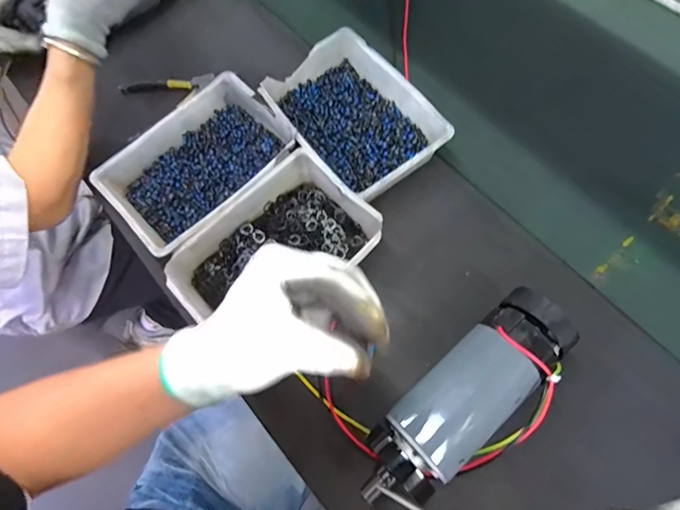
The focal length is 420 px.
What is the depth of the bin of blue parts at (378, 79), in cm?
50.2
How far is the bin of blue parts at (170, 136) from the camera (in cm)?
48.7
